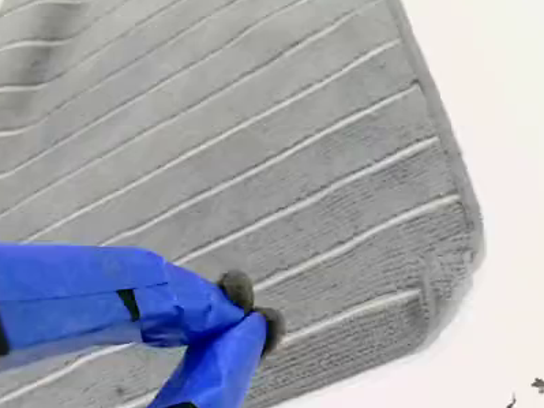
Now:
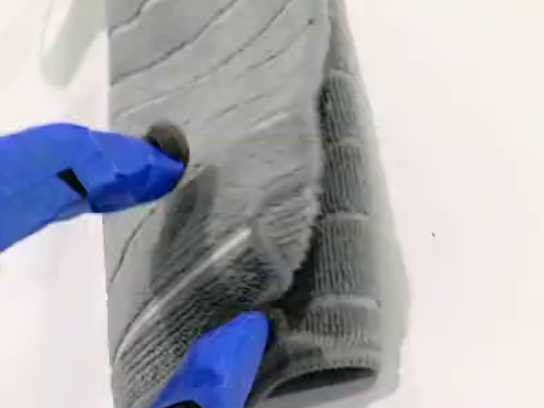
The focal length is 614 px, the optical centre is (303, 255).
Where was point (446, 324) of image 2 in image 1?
out of view
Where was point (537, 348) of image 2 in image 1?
out of view
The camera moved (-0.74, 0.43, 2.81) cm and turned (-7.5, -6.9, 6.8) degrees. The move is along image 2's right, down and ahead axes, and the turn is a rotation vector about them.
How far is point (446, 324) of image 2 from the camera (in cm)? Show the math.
Same point in image 1: out of view, so can't triangulate
Depth by eye ≈ 16.8 cm
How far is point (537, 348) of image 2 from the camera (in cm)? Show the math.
Same point in image 1: out of view, so can't triangulate
Depth by eye ≈ 15.4 cm
